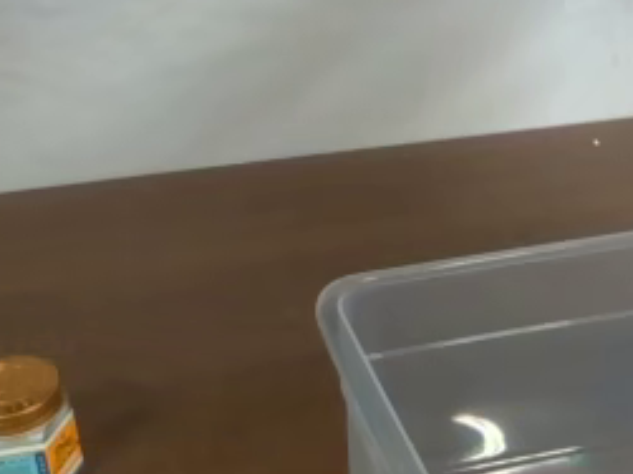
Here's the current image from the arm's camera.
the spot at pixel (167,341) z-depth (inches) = 16.8
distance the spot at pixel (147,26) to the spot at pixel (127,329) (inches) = 9.5
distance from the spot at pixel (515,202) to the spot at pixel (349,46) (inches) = 6.7
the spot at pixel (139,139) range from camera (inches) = 24.0
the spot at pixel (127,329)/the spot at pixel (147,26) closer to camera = spot at pixel (127,329)
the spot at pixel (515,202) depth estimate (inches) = 22.3
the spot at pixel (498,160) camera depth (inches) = 25.0
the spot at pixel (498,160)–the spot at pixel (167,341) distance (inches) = 12.6
